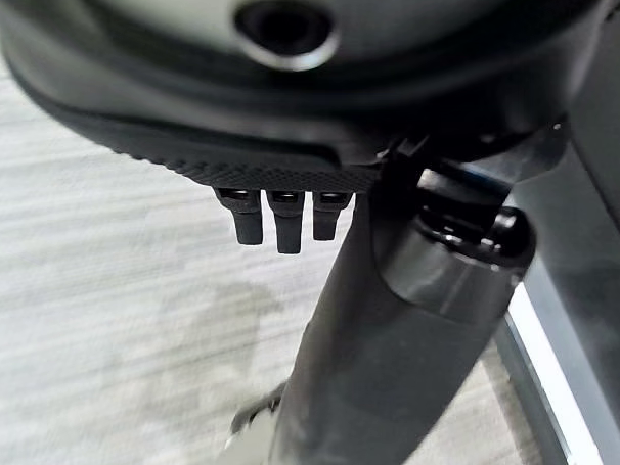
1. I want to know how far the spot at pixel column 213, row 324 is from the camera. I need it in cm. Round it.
56 centimetres, roughly.
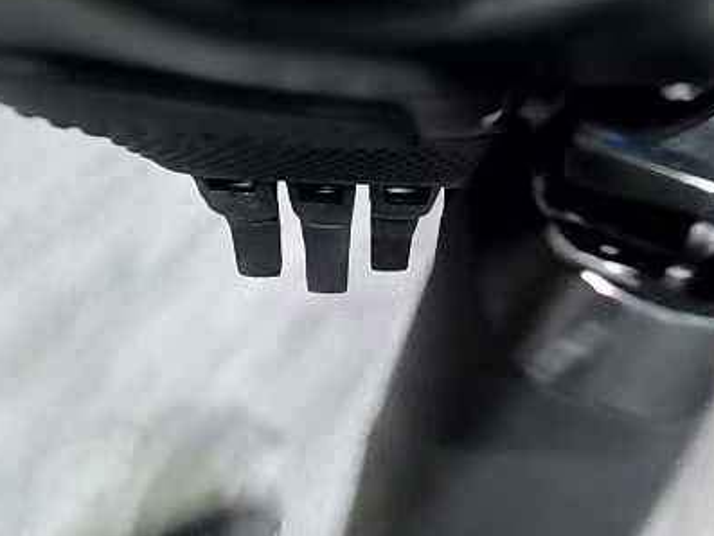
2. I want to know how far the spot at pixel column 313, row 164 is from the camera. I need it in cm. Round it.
8 centimetres, roughly.
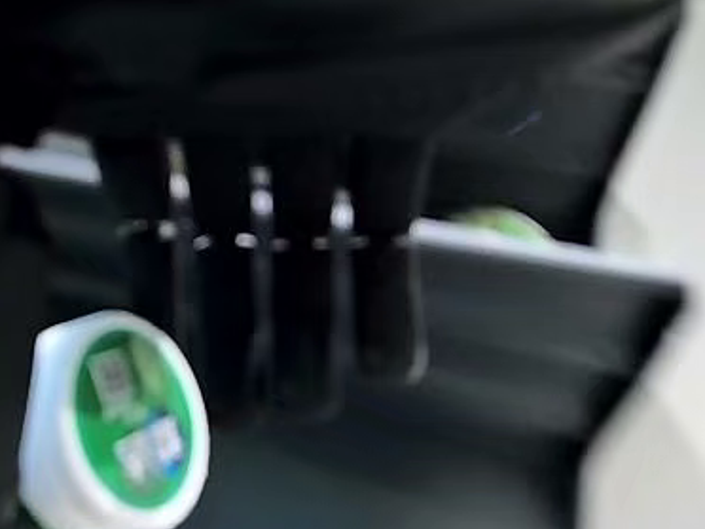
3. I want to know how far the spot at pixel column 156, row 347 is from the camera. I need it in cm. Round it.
11 centimetres, roughly.
